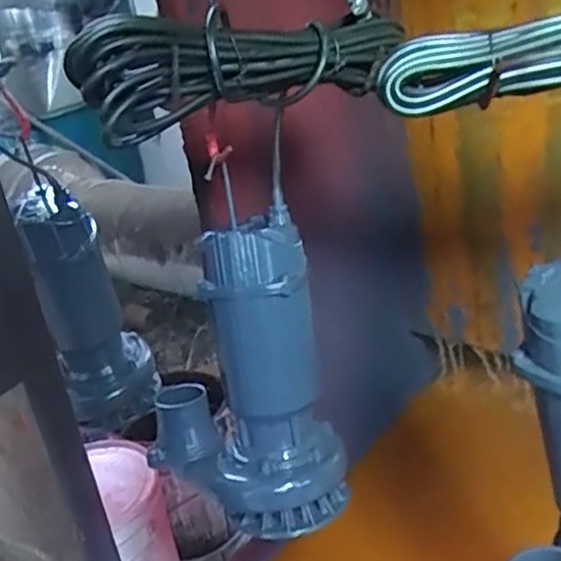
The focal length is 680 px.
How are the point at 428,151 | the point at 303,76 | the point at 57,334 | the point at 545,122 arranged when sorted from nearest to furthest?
the point at 303,76, the point at 57,334, the point at 545,122, the point at 428,151

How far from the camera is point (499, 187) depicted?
1.381m

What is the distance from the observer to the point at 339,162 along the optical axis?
126.6 centimetres

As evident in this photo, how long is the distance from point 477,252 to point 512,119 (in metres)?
0.318

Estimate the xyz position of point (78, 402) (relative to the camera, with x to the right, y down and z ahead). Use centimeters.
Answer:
(-32.0, 19.4, 107.7)

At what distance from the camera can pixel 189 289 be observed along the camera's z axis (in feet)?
8.250

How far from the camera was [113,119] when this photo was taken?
55.1 cm

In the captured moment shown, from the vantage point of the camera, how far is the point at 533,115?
1.263 meters

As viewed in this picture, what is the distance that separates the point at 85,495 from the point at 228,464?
0.850 ft

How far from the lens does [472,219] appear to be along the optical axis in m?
1.450

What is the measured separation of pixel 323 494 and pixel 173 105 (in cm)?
51.2

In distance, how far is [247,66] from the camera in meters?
0.601

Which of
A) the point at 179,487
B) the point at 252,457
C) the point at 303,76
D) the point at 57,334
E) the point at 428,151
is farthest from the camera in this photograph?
the point at 179,487

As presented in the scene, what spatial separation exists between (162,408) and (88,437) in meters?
0.703

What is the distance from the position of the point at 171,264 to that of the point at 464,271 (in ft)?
3.716

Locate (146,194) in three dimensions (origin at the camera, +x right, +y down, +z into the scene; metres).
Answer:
(-0.466, -0.299, 2.364)

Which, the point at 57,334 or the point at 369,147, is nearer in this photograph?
the point at 57,334

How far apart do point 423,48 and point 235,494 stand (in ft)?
1.851

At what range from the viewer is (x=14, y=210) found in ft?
3.168

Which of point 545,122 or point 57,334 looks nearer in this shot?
point 57,334

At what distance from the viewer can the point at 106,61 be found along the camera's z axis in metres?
0.530

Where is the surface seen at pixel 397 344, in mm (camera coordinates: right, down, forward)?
(289, 159, 1669)

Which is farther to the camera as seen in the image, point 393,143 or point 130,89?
point 393,143
